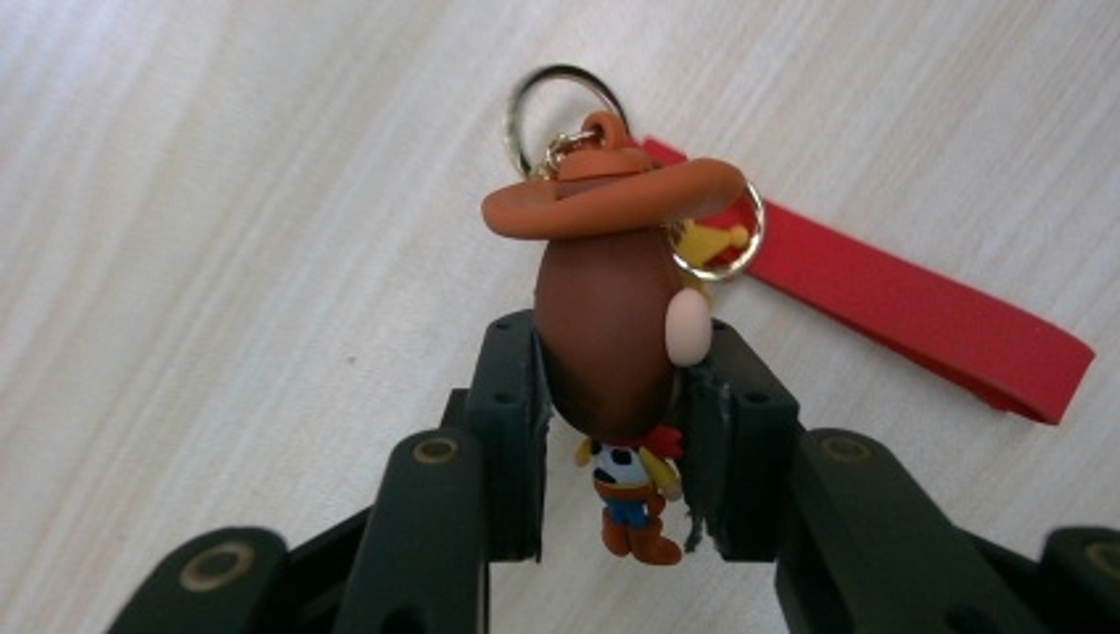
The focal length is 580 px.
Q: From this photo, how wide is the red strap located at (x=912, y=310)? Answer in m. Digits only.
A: 0.018
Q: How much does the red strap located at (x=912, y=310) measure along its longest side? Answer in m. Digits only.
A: 0.071
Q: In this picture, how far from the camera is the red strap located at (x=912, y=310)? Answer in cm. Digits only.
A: 12.0
